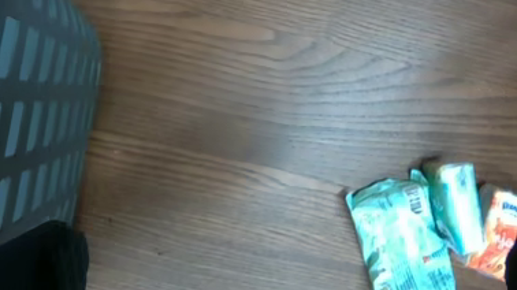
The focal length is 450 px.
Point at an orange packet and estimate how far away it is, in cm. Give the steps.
Pixel: (510, 212)
Opposite edges: (481, 270), (512, 193)
Apparent span = sqrt((512 - 481)^2 + (270 - 193)^2) = 83 px
Physical span: about 7.4 cm
Depth = focal length * physical span / apparent span = 450 * 7.4 / 83 = 40.1 cm
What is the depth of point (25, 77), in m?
0.210
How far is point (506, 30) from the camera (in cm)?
43.2
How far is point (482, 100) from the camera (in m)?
0.427
